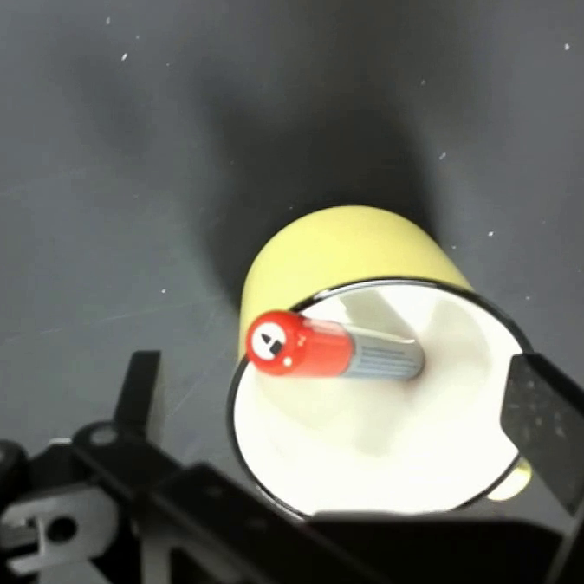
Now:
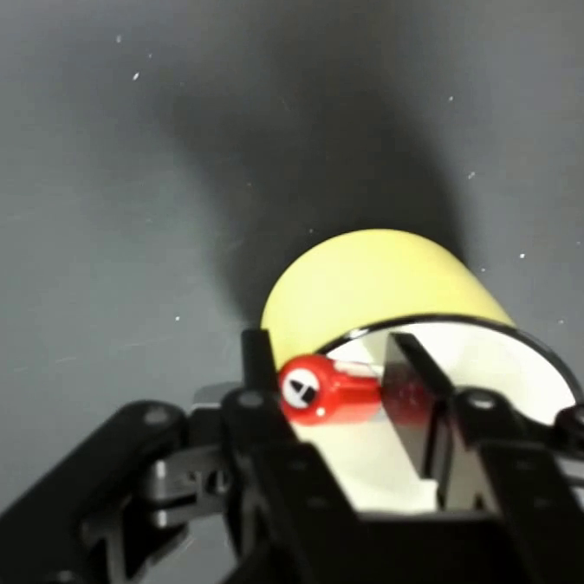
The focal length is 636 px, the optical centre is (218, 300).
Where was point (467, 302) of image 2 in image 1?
[431, 268]
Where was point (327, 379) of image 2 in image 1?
[294, 332]
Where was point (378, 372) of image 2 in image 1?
[349, 330]
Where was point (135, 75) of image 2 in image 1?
[123, 56]
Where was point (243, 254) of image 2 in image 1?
[227, 230]
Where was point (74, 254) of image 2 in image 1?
[63, 228]
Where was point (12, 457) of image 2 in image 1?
[3, 424]
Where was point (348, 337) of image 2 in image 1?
[319, 296]
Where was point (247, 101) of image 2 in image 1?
[231, 83]
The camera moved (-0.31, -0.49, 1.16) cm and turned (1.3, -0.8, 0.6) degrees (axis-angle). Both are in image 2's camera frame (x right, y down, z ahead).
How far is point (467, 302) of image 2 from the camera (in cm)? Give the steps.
Match in image 1: (431, 268)
Lens distortion: small
Without the rotation = (431, 268) rotated by (-1.3, 0.8, -0.6) degrees = (440, 280)
Disparity in x = 440 - 467 = -27 px
Pixels from centre = 440 - 218 = 222 px
Depth = (focal length × move right - pixels from centre × move ahead) / disparity = (636 × (-0.31) - 222 × 1.16) / (-27) = (-197.16 - 257.52) / (-27) = -454.68 / (-27) = 16.8 cm
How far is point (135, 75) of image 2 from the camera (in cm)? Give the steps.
Match in image 1: (123, 56)
Lens distortion: small
Without the rotation = (123, 56) rotated by (-1.3, 0.8, -0.6) degrees = (130, 74)
Disparity in x = 130 - 135 = -5 px, too small to triangulate
Estimated depth ≈ 22.2 cm
